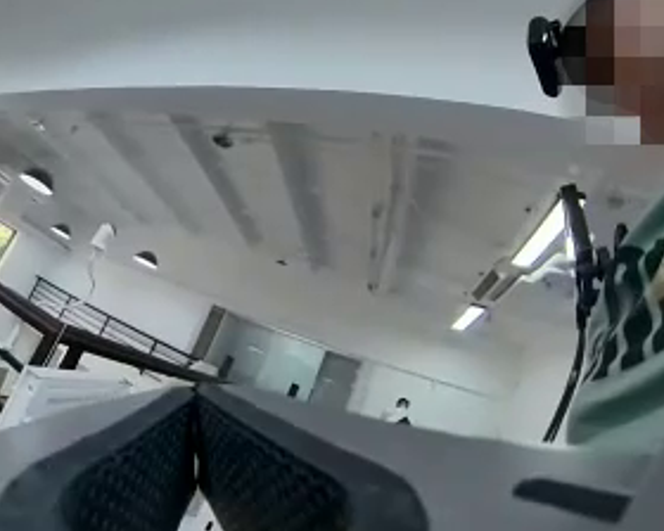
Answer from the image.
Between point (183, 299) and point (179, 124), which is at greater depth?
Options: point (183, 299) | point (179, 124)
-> point (183, 299)
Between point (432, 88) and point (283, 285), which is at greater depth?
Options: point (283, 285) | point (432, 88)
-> point (283, 285)
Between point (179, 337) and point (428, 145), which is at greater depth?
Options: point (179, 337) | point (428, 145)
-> point (179, 337)
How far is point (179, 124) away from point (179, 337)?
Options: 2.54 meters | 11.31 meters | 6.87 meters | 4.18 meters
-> 4.18 meters
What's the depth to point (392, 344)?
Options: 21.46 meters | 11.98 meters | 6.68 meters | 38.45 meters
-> 6.68 meters
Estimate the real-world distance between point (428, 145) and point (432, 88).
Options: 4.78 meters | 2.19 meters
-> 2.19 meters
